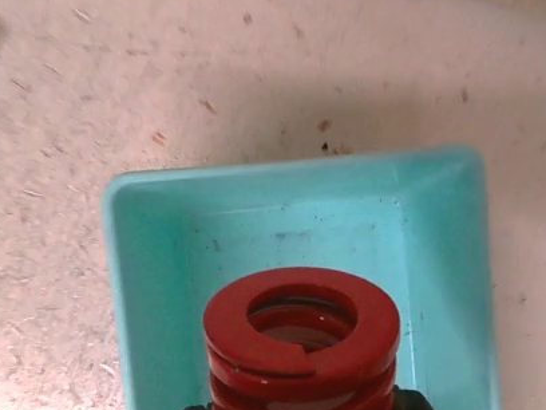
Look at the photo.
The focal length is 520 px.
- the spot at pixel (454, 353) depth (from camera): 0.177m
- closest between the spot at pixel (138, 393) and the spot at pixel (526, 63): the spot at pixel (138, 393)
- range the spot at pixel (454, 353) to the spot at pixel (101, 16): 0.189m
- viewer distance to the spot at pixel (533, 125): 0.217m
